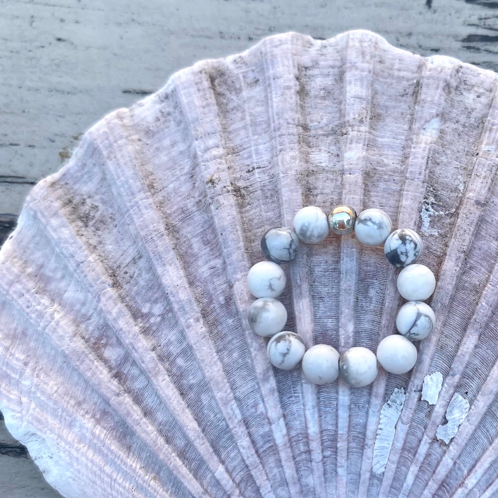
Q1. how far away is the beaded bracelet near (326, 354) from the camera in this shot
A: 9 centimetres
B: 16 centimetres
A1. B

Q2. How wide is the beaded bracelet near (326, 354) from the gripper's point of view?
A: 2 centimetres
B: 3 centimetres
A2. B

Q3. What's the camera depth reading for the white howlite bead near (358, 366)?
A: 16 centimetres
B: 26 centimetres
A3. A

Q4. So how far away from us is the white chalky flake near (387, 430) in this picture?
A: 8 centimetres
B: 16 centimetres
C: 11 centimetres
D: 23 centimetres
A4. B

